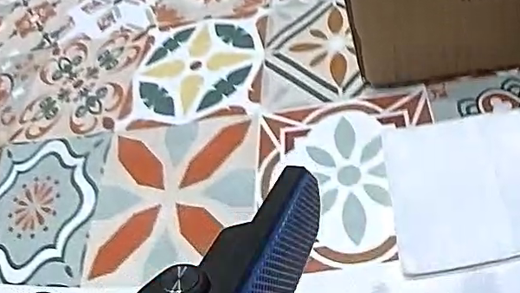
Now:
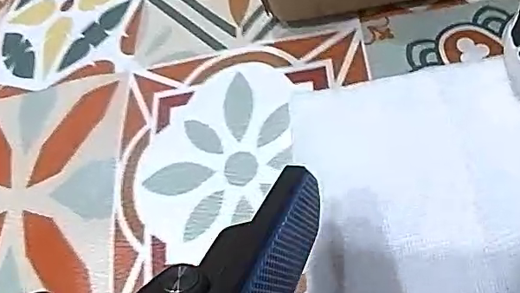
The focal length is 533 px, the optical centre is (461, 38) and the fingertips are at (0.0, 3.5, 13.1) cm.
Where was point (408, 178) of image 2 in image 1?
[459, 180]
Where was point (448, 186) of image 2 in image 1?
[485, 185]
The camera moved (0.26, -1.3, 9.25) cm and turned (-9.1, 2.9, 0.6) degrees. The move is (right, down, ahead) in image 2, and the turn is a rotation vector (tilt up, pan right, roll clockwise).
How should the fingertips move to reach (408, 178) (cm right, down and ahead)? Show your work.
Same point in image 1: (459, 180)
Lens distortion: small
With the camera's turn undone = (459, 180) rotated by (9.1, -2.9, -0.6) degrees = (433, 93)
Disparity in y = 93 − 178 = -85 px
Pixels from centre = 93 − 38 = 55 px
Depth = (focal length × move down − pixels from centre × move ahead) / disparity = (533 × (-1.3) − 55 × 9.25) / (-85) = (-692.9 − 508.75) / (-85) = -1201.65 / (-85) = 14.1 cm
Right of the camera = (x − centre x) × depth / focal length = (408 − 461) × 14.1 / 533 = -1.4 cm
Down from the camera = (y − centre y) × depth / focal length = (178 − 38) × 14.1 / 533 = 3.7 cm
Offset = (right, down, depth) − fingertips = (-1.4, 3.7, 14.1) − (0.0, 3.5, 13.1) = (-1.4, 0.2, 1.0) cm
If I closed now, would that point be between the fingertips? maybe
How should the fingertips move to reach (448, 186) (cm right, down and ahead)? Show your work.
Same point in image 1: (485, 185)
Lens distortion: small
With the camera's turn undone = (485, 185) rotated by (9.1, -2.9, -0.6) degrees = (459, 97)
Disparity in y = 97 − 186 = -89 px
Pixels from centre = 97 − 38 = 59 px
Depth = (focal length × move down − pixels from centre × move ahead) / disparity = (533 × (-1.3) − 59 × 9.25) / (-89) = (-692.9 − 545.75) / (-89) = -1238.65 / (-89) = 13.9 cm
Right of the camera = (x − centre x) × depth / focal length = (448 − 461) × 13.9 / 533 = -0.3 cm
Down from the camera = (y − centre y) × depth / focal length = (186 − 38) × 13.9 / 533 = 3.9 cm
Offset = (right, down, depth) − fingertips = (-0.3, 3.9, 13.9) − (0.0, 3.5, 13.1) = (-0.3, 0.4, 0.8) cm
If I closed now, would that point be between the fingertips? maybe
